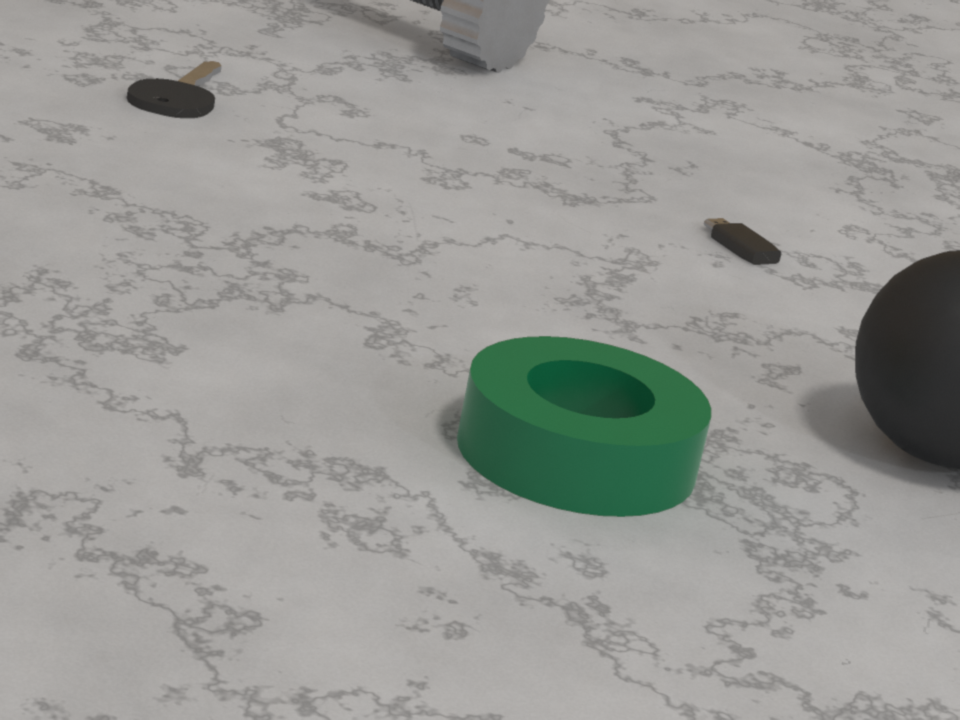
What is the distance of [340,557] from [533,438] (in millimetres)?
61

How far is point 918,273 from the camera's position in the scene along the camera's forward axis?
0.598 m

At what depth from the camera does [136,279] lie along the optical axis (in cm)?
63.4

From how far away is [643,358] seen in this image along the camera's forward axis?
59.6 cm

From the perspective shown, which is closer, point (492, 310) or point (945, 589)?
point (945, 589)

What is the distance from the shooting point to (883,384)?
1.950 ft

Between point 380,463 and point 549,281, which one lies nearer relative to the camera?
point 380,463

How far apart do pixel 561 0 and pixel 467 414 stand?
44.1 cm

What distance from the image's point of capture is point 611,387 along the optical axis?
1.933 ft

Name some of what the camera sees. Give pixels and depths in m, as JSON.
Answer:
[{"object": "plug", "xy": [743, 242], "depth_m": 0.730}]

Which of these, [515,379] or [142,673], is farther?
[515,379]

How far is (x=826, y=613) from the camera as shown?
0.530 metres

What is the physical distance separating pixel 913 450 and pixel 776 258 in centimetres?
14.2

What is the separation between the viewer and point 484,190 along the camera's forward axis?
2.451 feet

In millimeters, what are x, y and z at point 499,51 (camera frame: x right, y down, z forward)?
(7, -113, 861)

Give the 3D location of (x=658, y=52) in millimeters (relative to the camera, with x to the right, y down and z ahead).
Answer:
(71, -122, 931)

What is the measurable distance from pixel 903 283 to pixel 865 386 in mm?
28

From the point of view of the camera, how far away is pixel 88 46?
810 millimetres
